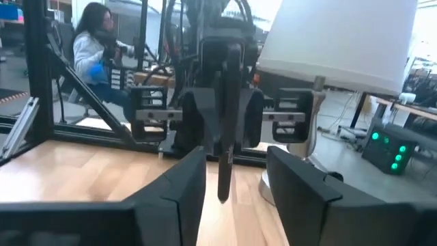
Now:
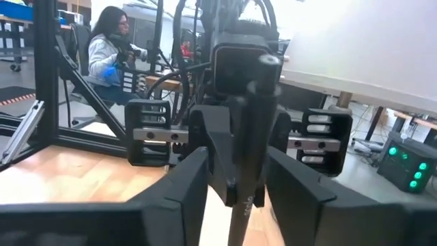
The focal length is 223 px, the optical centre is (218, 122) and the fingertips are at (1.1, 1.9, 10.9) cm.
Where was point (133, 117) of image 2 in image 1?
[135, 101]
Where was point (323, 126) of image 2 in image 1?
[293, 103]
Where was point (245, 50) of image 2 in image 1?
[226, 42]
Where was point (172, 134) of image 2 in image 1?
[168, 113]
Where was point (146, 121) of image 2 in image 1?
[146, 104]
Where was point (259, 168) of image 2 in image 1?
[236, 126]
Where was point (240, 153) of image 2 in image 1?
[221, 115]
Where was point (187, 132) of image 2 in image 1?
[181, 111]
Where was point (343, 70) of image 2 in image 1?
[314, 57]
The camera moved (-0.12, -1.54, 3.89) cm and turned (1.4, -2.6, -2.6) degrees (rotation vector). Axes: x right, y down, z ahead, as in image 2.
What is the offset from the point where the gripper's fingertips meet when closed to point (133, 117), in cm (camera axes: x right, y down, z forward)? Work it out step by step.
Same point in image 1: (135, 101)
Lens distortion: small
With the camera's turn undone = (135, 101) rotated by (-1.4, 2.6, 2.6) degrees = (147, 103)
Parallax in x = 147 - 133 = 14 px
Pixels from centre = 147 - 218 = -71 px
Depth = (focal length · move right - pixels from centre · move ahead) / parallax = (223 · (-0.12) - (-71) · 3.89) / 14 = (-26.76 - (-276.19)) / 14 = 249.43 / 14 = 17.8 cm
Right of the camera = (x - centre x) · depth / focal length = (133 - 218) · 17.8 / 223 = -6.8 cm
Down from the camera = (y - centre y) · depth / focal length = (117 - 122) · 17.8 / 223 = -0.4 cm
Offset = (right, down, depth) - fingertips = (-6.8, -0.4, 17.8) - (1.1, 1.9, 10.9) = (-7.9, -2.3, 6.9) cm
Between the fingers? no
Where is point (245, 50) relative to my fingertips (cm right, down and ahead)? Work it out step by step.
Same point in image 1: (226, 42)
Lens distortion: small
With the camera's turn undone = (226, 42) rotated by (-1.4, 2.6, 2.6) degrees = (240, 49)
Parallax in x = 240 - 245 = -5 px, too small to triangulate
Depth ≈ 18.1 cm
Right of the camera = (x - centre x) · depth / focal length = (245 - 218) · 18.1 / 223 = 2.2 cm
Down from the camera = (y - centre y) · depth / focal length = (50 - 122) · 18.1 / 223 = -5.8 cm
Offset = (right, down, depth) - fingertips = (2.2, -5.8, 18.1) - (1.1, 1.9, 10.9) = (1.1, -7.7, 7.2) cm
Between the fingers? no
